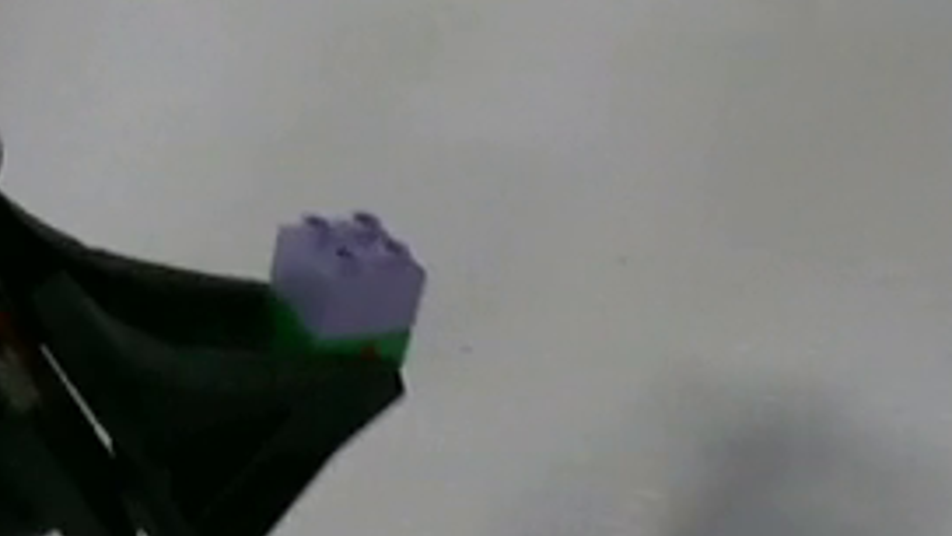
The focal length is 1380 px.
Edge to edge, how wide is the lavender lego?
4.5 centimetres.
